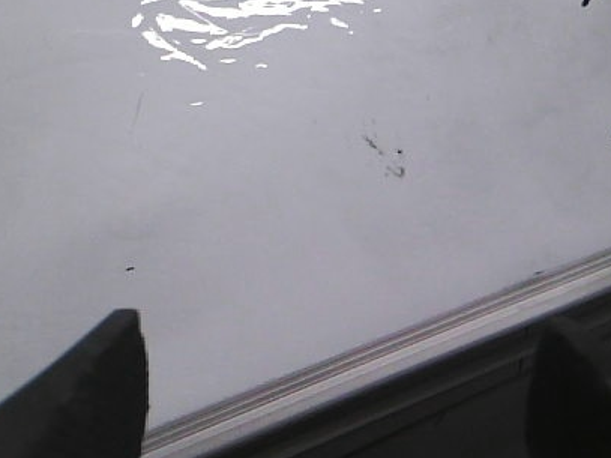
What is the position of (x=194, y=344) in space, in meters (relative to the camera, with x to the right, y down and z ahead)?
(-0.045, 0.047, 0.314)

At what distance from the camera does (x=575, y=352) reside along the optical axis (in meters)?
0.101

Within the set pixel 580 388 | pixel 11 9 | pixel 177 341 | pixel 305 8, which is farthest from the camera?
pixel 177 341

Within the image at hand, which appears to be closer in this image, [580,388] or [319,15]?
[580,388]

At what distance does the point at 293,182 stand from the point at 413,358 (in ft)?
0.319

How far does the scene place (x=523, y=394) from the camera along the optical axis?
1.751ft

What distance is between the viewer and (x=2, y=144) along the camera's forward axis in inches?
10.85

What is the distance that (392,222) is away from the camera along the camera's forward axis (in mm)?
321

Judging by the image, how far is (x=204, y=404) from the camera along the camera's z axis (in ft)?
1.057

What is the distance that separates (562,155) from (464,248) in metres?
0.063

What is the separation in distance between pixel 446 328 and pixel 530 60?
0.126 m

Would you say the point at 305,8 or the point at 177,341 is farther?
the point at 177,341

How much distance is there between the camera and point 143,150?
0.942 feet

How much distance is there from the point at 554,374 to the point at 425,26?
8.85 inches

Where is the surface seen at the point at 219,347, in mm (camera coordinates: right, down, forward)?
(-35, 49, 317)

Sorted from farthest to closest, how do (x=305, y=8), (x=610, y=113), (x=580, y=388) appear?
(x=610, y=113)
(x=305, y=8)
(x=580, y=388)

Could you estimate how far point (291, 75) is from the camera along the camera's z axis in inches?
11.59

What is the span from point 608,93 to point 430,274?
11.7 cm

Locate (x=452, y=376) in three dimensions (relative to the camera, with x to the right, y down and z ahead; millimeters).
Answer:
(88, 88, 452)

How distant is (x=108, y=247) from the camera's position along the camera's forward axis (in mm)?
294

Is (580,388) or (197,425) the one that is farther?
(197,425)

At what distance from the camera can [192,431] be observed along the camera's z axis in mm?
321

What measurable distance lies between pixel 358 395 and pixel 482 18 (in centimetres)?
17.2
